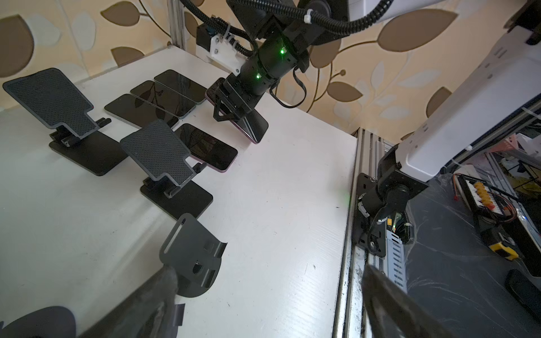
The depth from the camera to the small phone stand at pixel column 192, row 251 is 0.239 m.
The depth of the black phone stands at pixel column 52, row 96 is 0.286 m.
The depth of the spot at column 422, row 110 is 0.562 m.
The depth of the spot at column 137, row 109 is 0.443 m.
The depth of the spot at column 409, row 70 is 0.516 m.
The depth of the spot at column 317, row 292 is 0.322 m.
